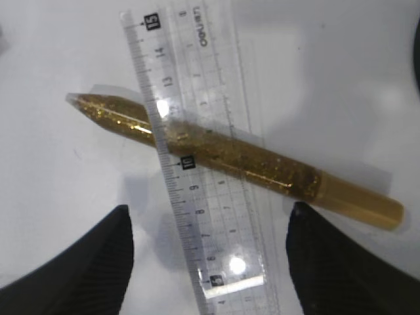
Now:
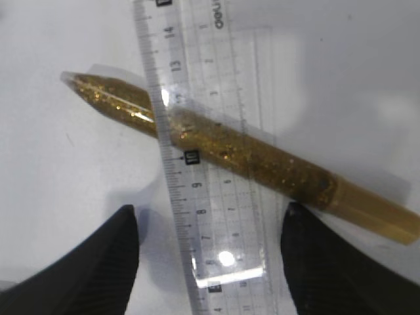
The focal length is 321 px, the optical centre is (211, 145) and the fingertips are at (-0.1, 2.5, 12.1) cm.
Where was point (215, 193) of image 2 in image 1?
[211, 194]
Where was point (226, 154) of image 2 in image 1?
[219, 157]
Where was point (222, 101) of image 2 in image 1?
[211, 110]
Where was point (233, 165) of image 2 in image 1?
[225, 167]
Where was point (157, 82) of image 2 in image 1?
[152, 97]
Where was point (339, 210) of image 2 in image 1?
[325, 203]
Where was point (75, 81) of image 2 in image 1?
[79, 100]
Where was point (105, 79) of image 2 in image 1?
[105, 97]
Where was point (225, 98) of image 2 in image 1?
[213, 107]
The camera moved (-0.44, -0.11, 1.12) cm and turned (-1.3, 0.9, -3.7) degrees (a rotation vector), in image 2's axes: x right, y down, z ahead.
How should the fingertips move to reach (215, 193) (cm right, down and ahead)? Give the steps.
In image 1: (211, 194)
Lens distortion: small
Without the rotation = (211, 194) rotated by (1.3, -0.9, 3.7) degrees = (203, 186)
Disparity in x = 203 - 215 = -12 px
Pixels from centre = 203 - 211 = -8 px
Depth = (focal length · move right - pixels from centre · move ahead) / disparity = (321 · (-0.44) - (-8) · 1.12) / (-12) = (-141.24 - (-8.96)) / (-12) = -132.28 / (-12) = 11.0 cm
Right of the camera = (x - centre x) · depth / focal length = (215 - 211) · 11.0 / 321 = 0.1 cm
Down from the camera = (y - centre y) · depth / focal length = (193 - 145) · 11.0 / 321 = 1.6 cm
Offset = (right, down, depth) - fingertips = (0.1, 1.6, 11.0) - (-0.1, 2.5, 12.1) = (0.2, -0.9, -1.1) cm
Would closing now pinch that exact spot? maybe
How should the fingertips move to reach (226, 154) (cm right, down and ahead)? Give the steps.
In image 1: (219, 157)
Lens distortion: small
Without the rotation = (219, 157) rotated by (1.3, -0.9, 3.7) degrees = (213, 150)
Disparity in x = 213 - 226 = -13 px
Pixels from centre = 213 - 211 = 2 px
Depth = (focal length · move right - pixels from centre · move ahead) / disparity = (321 · (-0.44) - 2 · 1.12) / (-13) = (-141.24 - 2.24) / (-13) = -143.48 / (-13) = 11.0 cm
Right of the camera = (x - centre x) · depth / focal length = (226 - 211) · 11.0 / 321 = 0.5 cm
Down from the camera = (y - centre y) · depth / focal length = (154 - 145) · 11.0 / 321 = 0.3 cm
Offset = (right, down, depth) - fingertips = (0.5, 0.3, 11.0) - (-0.1, 2.5, 12.1) = (0.6, -2.2, -1.1) cm
Would closing now pinch that exact spot? no
